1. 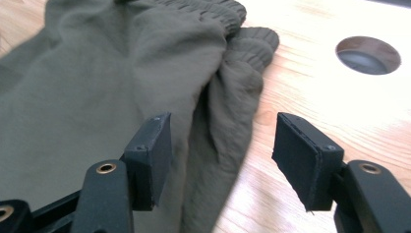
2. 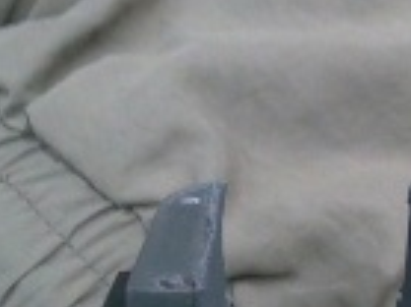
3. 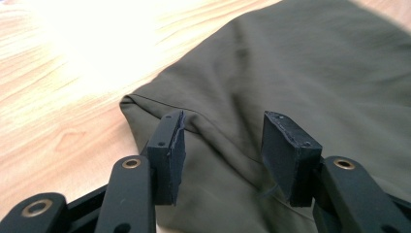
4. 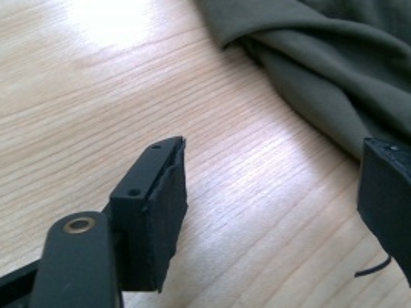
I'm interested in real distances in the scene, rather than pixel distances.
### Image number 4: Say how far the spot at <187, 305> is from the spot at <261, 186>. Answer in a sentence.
Measured in 3D, the distance from the spot at <187, 305> to the spot at <261, 186> is 4.7 centimeters.

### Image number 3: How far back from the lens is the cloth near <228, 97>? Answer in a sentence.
Looking through the camera, the cloth near <228, 97> is about 17.9 centimeters away.

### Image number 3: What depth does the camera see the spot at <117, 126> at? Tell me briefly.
The spot at <117, 126> is at a depth of 16.2 centimeters.

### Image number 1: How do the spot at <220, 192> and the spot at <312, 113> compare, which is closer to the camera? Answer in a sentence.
Between the spot at <220, 192> and the spot at <312, 113>, the lens is nearest to the spot at <220, 192>.

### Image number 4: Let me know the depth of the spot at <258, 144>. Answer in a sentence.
The spot at <258, 144> has a depth from the camera of 13.1 centimeters.

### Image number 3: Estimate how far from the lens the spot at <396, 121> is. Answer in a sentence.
Measured from the camera, the spot at <396, 121> is 18.5 centimeters away.

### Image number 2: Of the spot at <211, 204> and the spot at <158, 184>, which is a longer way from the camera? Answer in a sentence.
Of the pair the spot at <211, 204> and the spot at <158, 184>, the one farther out is the spot at <158, 184>.

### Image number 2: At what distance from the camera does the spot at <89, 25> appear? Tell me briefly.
The scene depth at the spot at <89, 25> is 22.3 centimeters.

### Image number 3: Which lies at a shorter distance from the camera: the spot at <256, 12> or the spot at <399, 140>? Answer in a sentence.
Looking at the spot at <256, 12> and the spot at <399, 140>, what sits nearer the lens is the spot at <399, 140>.

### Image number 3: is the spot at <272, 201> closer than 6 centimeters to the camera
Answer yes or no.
no

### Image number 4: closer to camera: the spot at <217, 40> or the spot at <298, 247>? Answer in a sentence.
Between the spot at <217, 40> and the spot at <298, 247>, the one closer to the camera is the spot at <298, 247>.

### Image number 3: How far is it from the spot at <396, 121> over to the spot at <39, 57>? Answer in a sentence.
Measured point to point, the spot at <396, 121> and the spot at <39, 57> are 32.2 centimeters apart.

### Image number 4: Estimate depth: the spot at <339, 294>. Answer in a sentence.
The estimated depth of the spot at <339, 294> from the camera is 10.5 centimeters.

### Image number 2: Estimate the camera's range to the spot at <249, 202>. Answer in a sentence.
Looking through the camera, the spot at <249, 202> is about 16.8 centimeters away.

